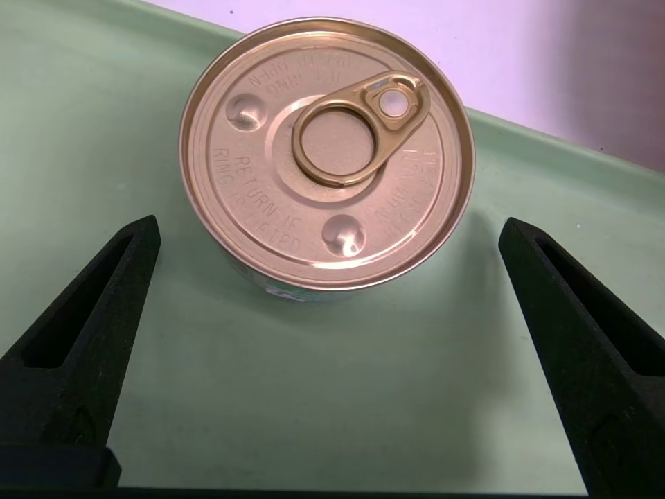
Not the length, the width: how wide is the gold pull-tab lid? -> 20 millimetres
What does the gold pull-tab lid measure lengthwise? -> 33 millimetres
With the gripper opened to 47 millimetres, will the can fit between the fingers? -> No
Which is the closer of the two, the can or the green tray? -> The can
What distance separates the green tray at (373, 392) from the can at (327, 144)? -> 67 millimetres
